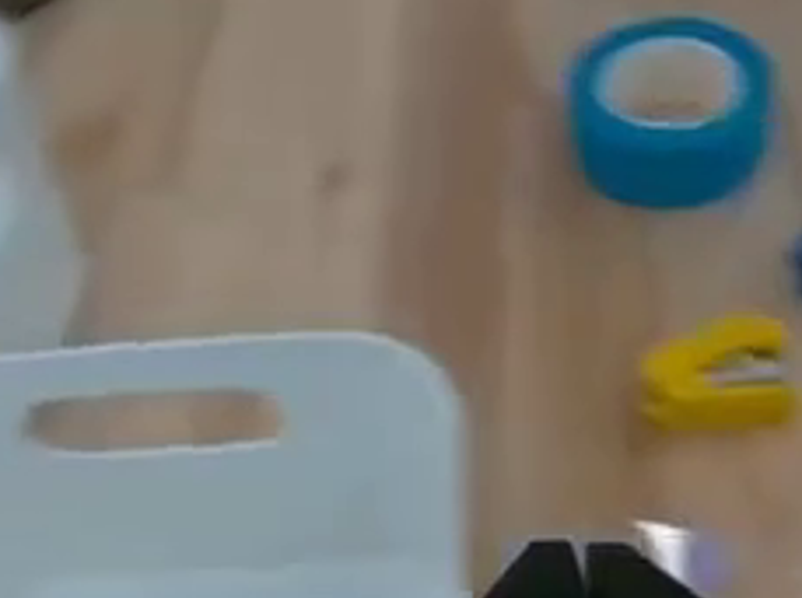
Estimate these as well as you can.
> How far into the scene is the roll seen at <670, 96>, counting from the camera (inches)? Roughly is fine. Say it as you would aloud.
Fourteen inches.
> Grasp planning: width of the roll seen at <670, 96> (inches)? Roughly is fine. Say it as you would aloud.
Two inches.
